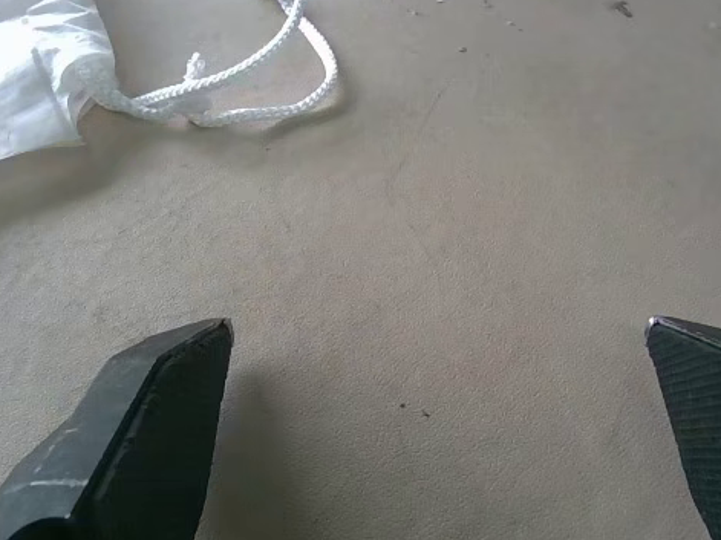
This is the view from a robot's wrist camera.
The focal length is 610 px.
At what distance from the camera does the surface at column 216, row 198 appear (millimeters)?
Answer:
132 millimeters
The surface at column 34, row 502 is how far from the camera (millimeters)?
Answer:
57 millimeters
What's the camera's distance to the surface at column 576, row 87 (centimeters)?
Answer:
16.3 centimeters
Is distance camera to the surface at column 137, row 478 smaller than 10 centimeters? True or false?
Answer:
true
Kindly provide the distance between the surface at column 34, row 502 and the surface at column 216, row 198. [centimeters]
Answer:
8.3 centimeters
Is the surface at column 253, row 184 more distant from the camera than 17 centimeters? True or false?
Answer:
false
